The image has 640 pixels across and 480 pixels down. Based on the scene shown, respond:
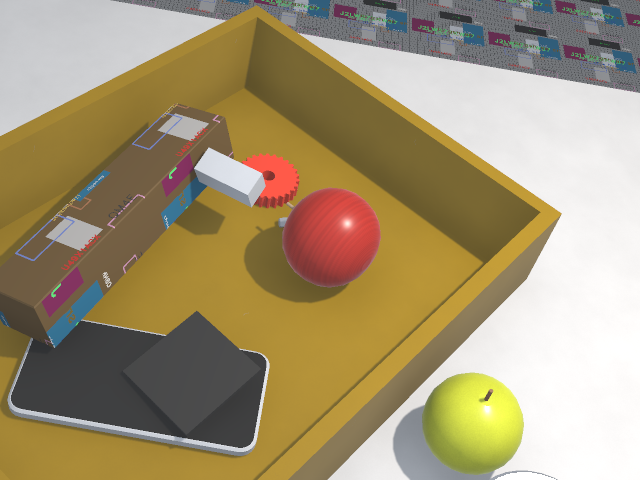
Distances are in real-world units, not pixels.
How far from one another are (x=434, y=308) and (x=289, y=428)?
149mm

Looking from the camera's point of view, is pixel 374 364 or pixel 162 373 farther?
pixel 374 364

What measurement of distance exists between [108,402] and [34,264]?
9.8cm

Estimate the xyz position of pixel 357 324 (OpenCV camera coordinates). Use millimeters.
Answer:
(26, 59, 639)

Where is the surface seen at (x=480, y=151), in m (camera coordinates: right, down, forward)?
(0.139, -0.076, 0.784)

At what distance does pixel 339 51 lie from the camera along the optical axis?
84.3 centimetres

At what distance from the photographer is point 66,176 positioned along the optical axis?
664 millimetres

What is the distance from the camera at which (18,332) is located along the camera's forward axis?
23.23 inches

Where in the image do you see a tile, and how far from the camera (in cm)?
(192, 372), 57.0 cm

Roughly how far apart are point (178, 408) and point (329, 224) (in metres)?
0.155

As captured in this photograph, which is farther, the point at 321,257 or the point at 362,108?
the point at 362,108

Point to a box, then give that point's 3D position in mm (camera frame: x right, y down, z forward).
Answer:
[108,225], at (-137, -9, 587)

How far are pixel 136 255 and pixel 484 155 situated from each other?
32.5 cm

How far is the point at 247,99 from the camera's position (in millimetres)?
774

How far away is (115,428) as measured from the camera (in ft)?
1.803

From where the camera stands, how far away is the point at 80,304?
579mm

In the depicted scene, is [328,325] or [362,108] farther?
[362,108]

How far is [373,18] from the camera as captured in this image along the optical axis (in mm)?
2166

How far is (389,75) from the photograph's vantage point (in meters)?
0.832
